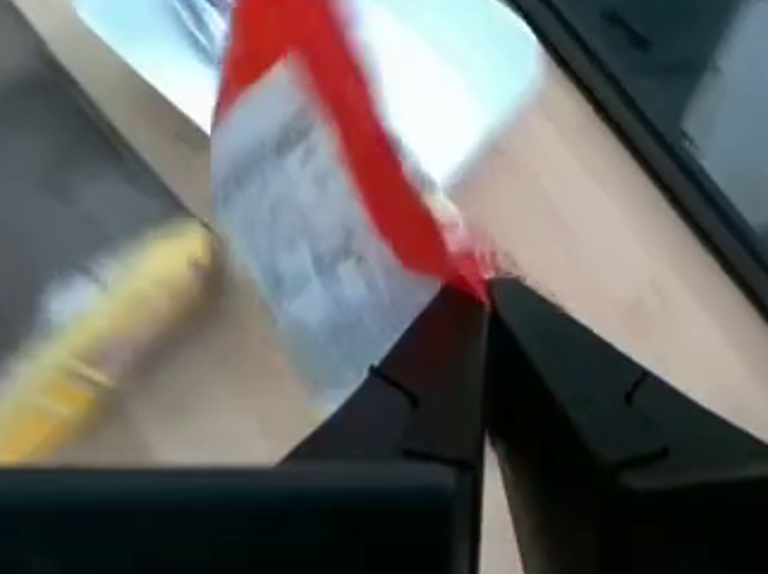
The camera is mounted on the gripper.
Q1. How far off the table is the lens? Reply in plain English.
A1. The camera is at 41.3 centimeters.

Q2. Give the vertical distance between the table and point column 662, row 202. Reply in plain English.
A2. It's 0.0 centimeters up.

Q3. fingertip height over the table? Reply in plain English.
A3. The tips are 30.4 centimeters up.

